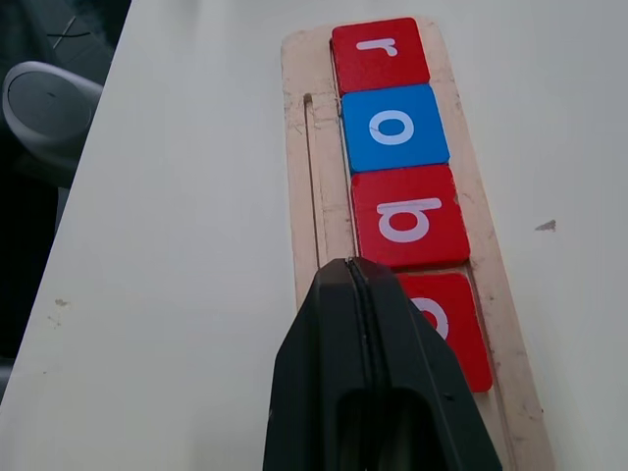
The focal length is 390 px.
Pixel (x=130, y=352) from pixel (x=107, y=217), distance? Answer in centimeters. 5.5 centimetres
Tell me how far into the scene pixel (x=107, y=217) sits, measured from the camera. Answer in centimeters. 15.4 centimetres
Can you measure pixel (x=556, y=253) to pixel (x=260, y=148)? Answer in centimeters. 11.7 centimetres
